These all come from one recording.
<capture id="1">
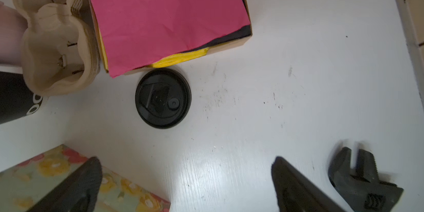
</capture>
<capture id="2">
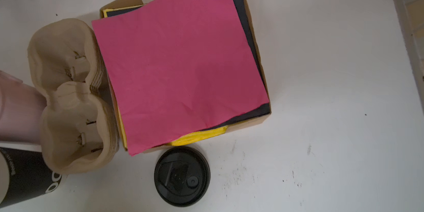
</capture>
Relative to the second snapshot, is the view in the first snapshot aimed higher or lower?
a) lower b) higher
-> a
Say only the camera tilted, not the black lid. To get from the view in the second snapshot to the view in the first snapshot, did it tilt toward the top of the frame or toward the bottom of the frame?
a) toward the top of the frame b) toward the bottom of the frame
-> b
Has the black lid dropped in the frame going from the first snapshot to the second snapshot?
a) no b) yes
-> b
